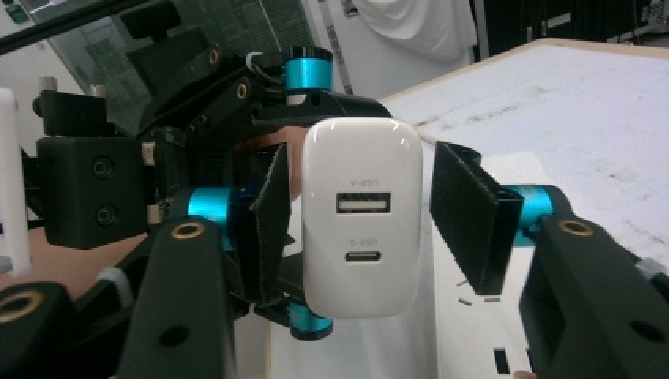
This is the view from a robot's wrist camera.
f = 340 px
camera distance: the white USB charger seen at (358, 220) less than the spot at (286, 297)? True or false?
True
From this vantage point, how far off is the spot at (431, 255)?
26.3 cm
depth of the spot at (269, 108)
11.3 cm
